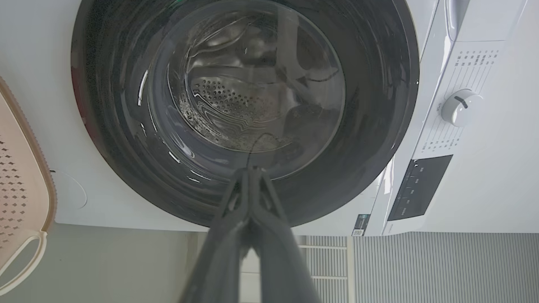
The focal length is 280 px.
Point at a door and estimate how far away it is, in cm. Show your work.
Location: (122, 106)
Edge pixels: (75, 96), (414, 96)
Span in the image = 414 − 75 = 339 px
Physical span ≈ 49.5 cm
Distance = focal length × physical span ÷ span in the image = 280 × 49.5 ÷ 339 = 40.9 cm
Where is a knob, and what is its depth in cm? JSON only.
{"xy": [460, 107], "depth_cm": 42.1}
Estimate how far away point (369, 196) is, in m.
0.54
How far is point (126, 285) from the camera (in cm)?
102.6
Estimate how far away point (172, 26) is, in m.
0.40
